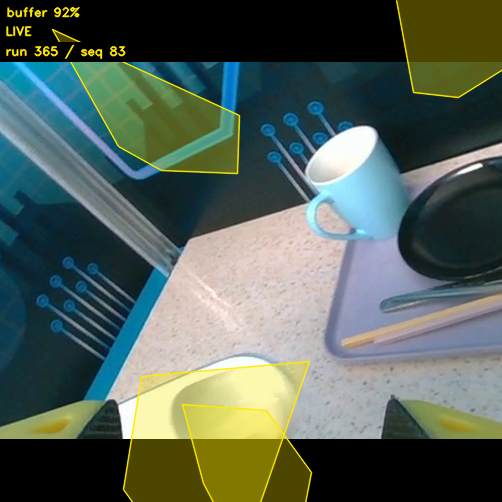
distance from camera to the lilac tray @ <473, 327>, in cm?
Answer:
40.8 centimeters
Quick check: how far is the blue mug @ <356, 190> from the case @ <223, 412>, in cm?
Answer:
41.1 centimeters
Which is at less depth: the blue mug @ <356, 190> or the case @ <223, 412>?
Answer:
the case
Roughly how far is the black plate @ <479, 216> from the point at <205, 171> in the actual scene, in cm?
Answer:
39.3 centimeters
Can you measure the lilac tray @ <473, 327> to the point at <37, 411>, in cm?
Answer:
59.2 centimeters
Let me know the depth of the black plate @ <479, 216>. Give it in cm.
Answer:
46.8 centimeters
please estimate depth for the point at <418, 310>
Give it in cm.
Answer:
45.3 centimeters
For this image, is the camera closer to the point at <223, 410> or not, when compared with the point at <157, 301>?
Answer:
yes
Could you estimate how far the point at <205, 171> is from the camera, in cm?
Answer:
73.0 centimeters
